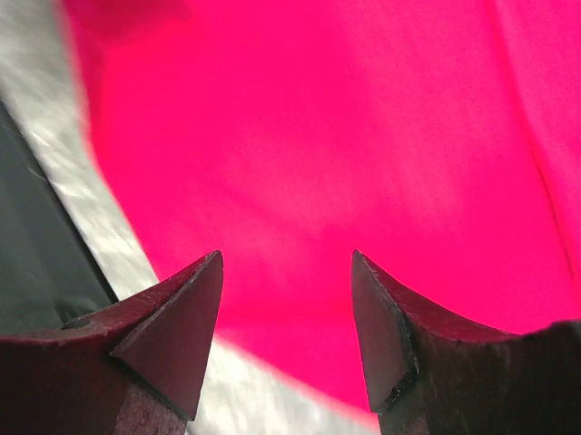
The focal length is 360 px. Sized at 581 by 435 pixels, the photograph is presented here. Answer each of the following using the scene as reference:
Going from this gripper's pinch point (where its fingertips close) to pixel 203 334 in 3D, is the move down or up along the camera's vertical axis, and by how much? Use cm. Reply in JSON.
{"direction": "down", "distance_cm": 2.2}

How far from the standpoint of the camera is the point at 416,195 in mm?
252

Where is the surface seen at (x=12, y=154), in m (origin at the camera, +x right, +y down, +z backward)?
(-0.222, -0.048, -0.275)

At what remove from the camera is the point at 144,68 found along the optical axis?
248 mm

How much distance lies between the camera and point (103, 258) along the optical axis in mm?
290

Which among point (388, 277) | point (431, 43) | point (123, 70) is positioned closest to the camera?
point (388, 277)

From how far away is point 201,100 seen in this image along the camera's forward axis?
25.0cm

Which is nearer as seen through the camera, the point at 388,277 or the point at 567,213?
the point at 388,277

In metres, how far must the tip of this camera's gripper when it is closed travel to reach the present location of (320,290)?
0.131

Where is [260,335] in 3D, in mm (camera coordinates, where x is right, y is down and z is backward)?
(-30, 95, -283)

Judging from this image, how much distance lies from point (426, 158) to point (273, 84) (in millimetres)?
116

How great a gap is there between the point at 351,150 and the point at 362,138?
11mm

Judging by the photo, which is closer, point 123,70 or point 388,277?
point 388,277

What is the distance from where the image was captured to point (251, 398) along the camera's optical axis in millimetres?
307

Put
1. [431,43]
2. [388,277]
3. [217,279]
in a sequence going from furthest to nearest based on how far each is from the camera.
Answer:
[431,43] → [217,279] → [388,277]

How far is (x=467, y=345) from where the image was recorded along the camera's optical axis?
4.5cm

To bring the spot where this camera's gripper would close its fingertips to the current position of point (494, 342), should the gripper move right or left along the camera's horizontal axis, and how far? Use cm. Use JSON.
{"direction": "right", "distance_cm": 2.9}

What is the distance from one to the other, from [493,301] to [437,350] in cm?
24.7

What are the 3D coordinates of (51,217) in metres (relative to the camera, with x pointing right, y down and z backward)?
(-0.199, 0.002, -0.284)

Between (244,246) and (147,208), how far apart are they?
8.0 cm

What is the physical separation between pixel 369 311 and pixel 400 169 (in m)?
0.163

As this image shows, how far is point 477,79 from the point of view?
0.231 m

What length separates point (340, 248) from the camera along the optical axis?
26.4 centimetres

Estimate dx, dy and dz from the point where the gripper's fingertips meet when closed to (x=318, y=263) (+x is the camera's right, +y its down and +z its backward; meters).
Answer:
(0.020, 0.017, -0.119)

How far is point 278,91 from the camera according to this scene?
0.797 ft

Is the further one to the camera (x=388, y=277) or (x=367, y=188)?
(x=367, y=188)

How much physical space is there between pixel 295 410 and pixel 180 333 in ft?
0.824
